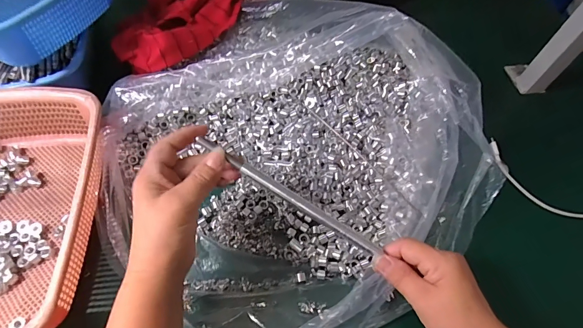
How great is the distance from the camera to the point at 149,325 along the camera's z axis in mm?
271

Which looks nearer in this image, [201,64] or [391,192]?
[391,192]

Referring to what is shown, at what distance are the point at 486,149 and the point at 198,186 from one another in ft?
1.082

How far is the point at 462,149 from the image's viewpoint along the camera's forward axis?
435mm

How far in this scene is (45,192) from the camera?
1.435 ft

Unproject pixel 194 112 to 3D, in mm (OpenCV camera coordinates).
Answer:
(-133, -71, 475)

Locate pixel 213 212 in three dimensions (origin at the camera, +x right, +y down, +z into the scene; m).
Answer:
(-0.094, 0.058, 0.419)

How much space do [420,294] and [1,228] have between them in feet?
1.479

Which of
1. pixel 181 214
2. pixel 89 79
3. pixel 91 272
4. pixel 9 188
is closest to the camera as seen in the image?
pixel 181 214

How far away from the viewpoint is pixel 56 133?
18.15 inches

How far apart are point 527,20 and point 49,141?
0.828 m

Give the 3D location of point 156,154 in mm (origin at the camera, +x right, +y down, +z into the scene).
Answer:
(-121, -8, 311)

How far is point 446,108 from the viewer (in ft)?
1.443

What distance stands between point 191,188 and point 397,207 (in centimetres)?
24.9

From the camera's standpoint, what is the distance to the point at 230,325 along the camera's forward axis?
0.344 metres

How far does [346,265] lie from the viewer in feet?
1.276

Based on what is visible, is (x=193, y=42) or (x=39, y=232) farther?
(x=193, y=42)

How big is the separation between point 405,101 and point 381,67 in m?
0.069

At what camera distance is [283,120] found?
48.0 cm

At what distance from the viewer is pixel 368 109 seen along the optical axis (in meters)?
0.468

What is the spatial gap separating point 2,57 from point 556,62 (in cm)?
69.6

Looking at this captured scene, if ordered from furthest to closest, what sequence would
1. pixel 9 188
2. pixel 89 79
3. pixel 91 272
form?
pixel 89 79 → pixel 9 188 → pixel 91 272

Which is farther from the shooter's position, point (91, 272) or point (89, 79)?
point (89, 79)
